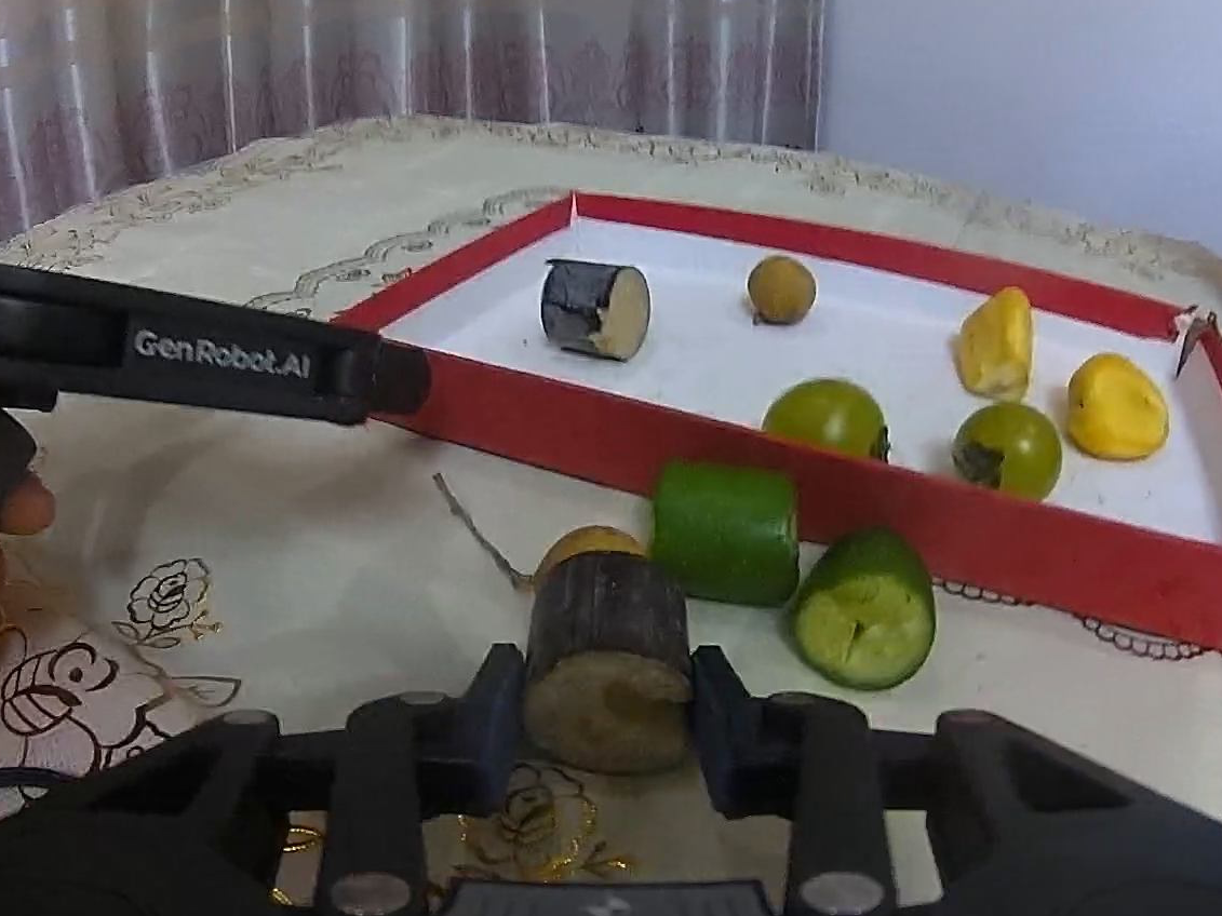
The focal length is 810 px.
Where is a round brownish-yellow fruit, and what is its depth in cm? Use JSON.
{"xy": [782, 291], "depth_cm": 31.7}
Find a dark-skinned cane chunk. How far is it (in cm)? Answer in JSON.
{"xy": [596, 310], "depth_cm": 28.2}
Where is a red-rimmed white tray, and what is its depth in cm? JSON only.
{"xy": [1184, 544], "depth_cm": 16.1}
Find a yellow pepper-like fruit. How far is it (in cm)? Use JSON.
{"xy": [1118, 418], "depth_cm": 24.1}
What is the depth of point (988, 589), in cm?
19.6
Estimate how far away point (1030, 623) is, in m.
0.19
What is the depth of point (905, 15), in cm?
108.2
